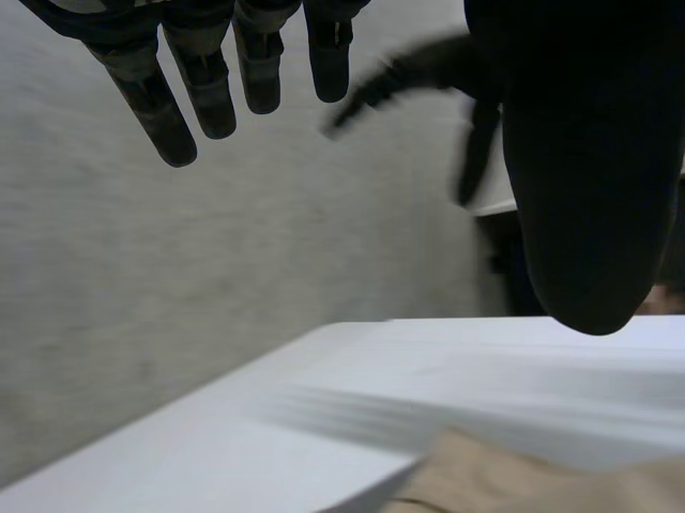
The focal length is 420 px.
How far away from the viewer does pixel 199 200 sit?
78.6cm

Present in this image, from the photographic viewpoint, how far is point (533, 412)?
1.402 feet

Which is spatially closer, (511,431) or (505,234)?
(511,431)

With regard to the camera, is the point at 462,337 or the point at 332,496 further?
the point at 462,337

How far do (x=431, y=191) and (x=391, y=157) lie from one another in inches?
10.17

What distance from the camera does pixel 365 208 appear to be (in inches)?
46.46

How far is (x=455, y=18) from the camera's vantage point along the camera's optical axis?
1.737m

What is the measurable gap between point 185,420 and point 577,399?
1.687 feet

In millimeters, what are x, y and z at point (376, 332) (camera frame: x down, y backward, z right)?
(144, -830, 64)

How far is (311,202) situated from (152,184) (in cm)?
39.1

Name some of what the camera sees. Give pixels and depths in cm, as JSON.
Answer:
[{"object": "tan trousers", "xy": [535, 481], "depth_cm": 32.5}]

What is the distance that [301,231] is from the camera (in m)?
0.980

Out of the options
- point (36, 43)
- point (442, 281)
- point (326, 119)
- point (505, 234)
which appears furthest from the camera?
point (505, 234)

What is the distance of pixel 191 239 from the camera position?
76.4cm

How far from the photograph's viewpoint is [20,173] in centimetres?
57.7

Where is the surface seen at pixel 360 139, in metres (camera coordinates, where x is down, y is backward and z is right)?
(-0.344, -1.195, 0.047)

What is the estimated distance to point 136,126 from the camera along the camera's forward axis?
70.8 cm

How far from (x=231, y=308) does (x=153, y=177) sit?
0.277m
